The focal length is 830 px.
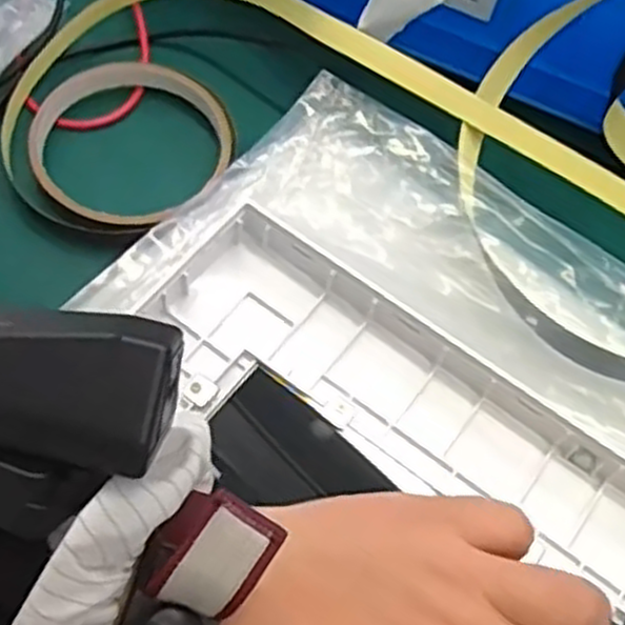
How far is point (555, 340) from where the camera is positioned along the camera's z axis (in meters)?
0.308

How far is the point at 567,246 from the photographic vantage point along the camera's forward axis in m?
0.307

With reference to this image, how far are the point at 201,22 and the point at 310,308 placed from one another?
164 mm

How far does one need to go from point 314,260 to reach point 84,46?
162mm

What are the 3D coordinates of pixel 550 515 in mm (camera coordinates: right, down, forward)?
(79, 68, 280)

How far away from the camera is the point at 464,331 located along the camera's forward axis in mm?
304

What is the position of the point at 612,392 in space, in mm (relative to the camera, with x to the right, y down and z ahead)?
(107, 29, 304)

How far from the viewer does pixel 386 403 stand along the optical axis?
0.293m

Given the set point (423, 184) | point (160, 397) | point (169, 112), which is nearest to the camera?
point (160, 397)

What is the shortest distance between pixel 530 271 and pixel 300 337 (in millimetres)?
88

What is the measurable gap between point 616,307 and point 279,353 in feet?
0.393

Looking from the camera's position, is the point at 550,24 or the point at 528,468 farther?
the point at 550,24

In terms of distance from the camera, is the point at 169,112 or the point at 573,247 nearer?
the point at 573,247

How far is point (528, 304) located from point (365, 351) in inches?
2.45

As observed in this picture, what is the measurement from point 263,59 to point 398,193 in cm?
10.3

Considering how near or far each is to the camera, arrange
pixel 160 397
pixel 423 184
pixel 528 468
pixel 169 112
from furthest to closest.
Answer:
pixel 169 112, pixel 423 184, pixel 528 468, pixel 160 397

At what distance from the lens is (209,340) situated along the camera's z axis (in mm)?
297

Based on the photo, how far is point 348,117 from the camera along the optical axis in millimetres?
342

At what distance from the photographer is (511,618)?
0.210 m

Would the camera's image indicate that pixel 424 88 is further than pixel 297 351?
Yes

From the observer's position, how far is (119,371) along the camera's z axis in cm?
17.4

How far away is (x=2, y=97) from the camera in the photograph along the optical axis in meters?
0.354

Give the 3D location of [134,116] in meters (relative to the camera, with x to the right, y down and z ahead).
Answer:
(-0.079, -0.087, 0.367)
